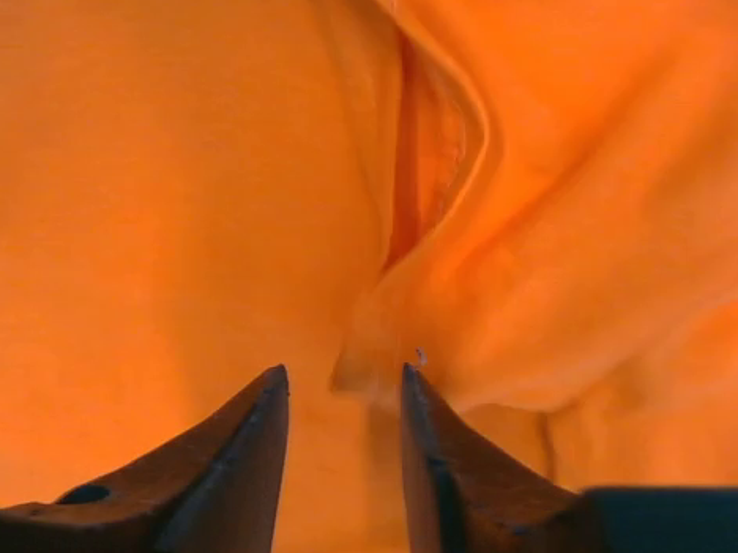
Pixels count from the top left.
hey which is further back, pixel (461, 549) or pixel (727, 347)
pixel (727, 347)
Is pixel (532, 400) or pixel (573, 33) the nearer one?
pixel (573, 33)
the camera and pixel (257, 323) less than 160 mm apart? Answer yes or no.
no
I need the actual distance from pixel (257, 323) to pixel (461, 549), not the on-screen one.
150 mm
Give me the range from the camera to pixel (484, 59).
163 mm
